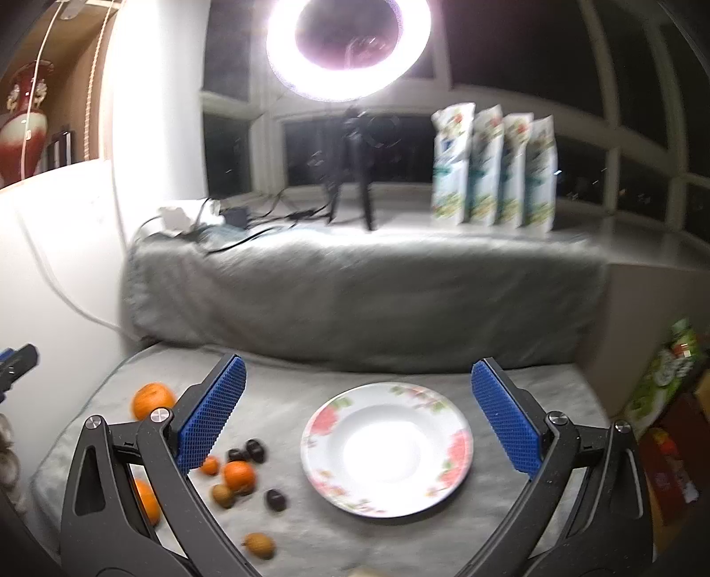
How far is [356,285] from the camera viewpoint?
0.34 m

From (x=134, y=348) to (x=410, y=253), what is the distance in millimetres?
564

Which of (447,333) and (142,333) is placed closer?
(447,333)

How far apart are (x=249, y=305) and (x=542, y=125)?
24.19 inches

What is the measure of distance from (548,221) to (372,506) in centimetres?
54.4

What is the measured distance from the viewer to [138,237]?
42.2cm

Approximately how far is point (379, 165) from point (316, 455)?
1.06 m

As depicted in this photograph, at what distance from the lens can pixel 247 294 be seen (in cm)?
37.1

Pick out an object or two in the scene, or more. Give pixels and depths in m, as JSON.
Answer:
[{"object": "white floral plate", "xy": [385, 448], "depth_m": 0.269}]

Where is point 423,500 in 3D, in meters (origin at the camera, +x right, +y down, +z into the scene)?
(0.063, 0.208, 0.190)

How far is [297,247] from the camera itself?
352 millimetres

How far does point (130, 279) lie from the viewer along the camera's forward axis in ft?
1.29

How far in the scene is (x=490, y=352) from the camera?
0.37 m

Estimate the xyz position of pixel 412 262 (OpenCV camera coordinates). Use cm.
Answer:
(6.9, -2.2, 33.3)

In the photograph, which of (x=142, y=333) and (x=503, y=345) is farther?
(x=142, y=333)

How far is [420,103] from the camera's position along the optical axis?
0.88m

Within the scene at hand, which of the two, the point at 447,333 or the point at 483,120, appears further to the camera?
the point at 483,120

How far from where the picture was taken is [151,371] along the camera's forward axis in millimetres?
372
